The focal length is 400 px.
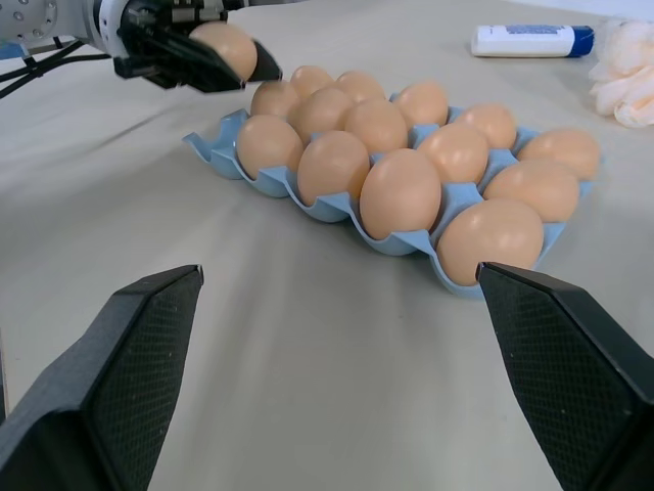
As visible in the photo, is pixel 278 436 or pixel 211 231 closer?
pixel 278 436

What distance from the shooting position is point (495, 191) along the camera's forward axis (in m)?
0.210

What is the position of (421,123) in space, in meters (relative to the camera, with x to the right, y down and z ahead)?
(0.070, -0.083, 0.273)

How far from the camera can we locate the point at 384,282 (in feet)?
0.695

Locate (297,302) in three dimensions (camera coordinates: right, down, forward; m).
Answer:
(-0.011, 0.029, 0.204)

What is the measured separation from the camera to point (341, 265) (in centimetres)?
22.3

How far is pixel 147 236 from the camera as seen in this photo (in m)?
0.253

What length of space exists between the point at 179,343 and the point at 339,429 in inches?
3.59

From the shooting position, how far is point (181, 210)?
274 millimetres

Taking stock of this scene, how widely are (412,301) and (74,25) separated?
307 millimetres

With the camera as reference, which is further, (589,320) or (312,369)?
(312,369)

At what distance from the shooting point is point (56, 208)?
286 millimetres

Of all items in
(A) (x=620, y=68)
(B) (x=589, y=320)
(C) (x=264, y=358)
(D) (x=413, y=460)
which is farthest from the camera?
(A) (x=620, y=68)

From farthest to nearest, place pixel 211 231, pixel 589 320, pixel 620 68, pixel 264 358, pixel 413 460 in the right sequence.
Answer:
pixel 620 68 → pixel 211 231 → pixel 264 358 → pixel 413 460 → pixel 589 320

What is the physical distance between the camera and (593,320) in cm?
6.6

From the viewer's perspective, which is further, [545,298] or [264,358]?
[264,358]

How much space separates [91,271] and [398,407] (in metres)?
0.186

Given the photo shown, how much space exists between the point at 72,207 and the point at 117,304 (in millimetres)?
260

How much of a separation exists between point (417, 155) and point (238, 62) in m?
0.140

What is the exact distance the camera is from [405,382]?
0.544ft

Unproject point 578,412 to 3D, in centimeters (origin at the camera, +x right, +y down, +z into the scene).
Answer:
(4.3, 2.8, 6.5)

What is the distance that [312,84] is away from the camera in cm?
32.1

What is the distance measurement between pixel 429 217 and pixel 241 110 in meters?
0.181
